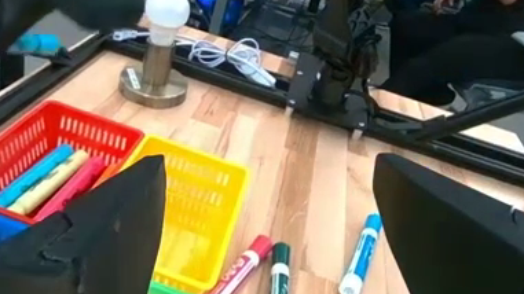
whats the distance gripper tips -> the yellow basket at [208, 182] approx. 36.2 centimeters
